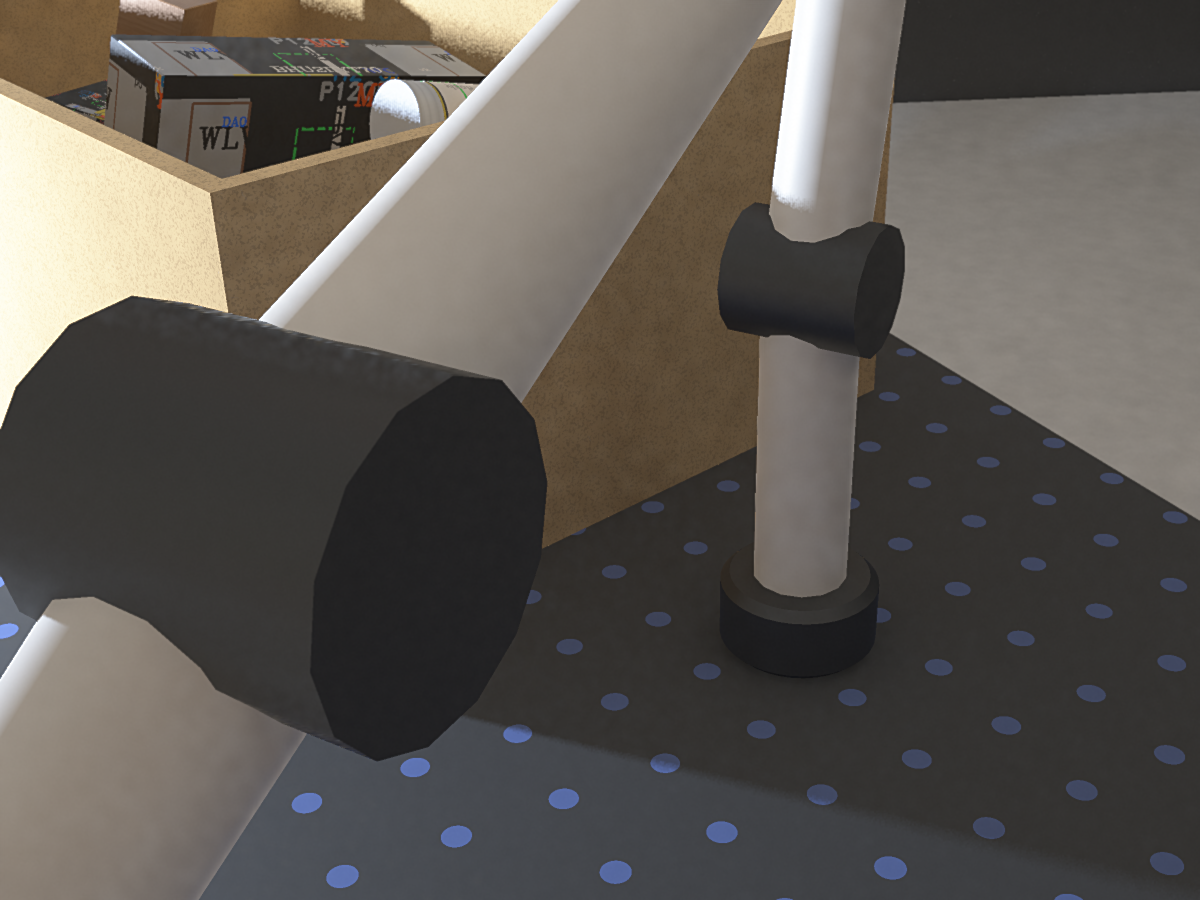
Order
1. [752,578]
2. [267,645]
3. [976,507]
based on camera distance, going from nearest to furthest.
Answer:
[267,645] → [752,578] → [976,507]

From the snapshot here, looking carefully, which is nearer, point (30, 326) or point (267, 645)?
point (267, 645)

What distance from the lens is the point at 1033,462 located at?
32.40 inches

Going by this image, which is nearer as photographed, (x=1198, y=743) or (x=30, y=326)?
(x=1198, y=743)

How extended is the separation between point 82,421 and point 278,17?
1.09 metres

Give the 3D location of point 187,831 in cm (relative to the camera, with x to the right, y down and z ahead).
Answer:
(-5.5, 5.1, 20.7)

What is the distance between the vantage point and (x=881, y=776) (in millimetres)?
606

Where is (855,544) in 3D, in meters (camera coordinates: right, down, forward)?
(0.126, 0.046, 0.756)

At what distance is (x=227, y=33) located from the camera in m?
1.19

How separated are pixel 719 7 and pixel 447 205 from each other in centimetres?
11.3

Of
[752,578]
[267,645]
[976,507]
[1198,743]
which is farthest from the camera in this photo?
[976,507]

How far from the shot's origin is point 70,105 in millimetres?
931

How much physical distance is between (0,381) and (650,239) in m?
0.38

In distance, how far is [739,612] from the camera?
2.160ft

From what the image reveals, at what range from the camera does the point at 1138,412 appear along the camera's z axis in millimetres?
2492

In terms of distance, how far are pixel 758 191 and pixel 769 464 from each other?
197mm

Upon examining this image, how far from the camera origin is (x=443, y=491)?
0.20 m

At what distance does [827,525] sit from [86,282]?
349mm

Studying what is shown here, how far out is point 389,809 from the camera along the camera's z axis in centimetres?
59.6

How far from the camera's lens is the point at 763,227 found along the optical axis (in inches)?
23.42

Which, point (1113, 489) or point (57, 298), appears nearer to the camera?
point (57, 298)

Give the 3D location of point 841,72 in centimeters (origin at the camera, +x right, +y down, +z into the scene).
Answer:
(8.9, -13.9, 56.5)

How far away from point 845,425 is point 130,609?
454 mm
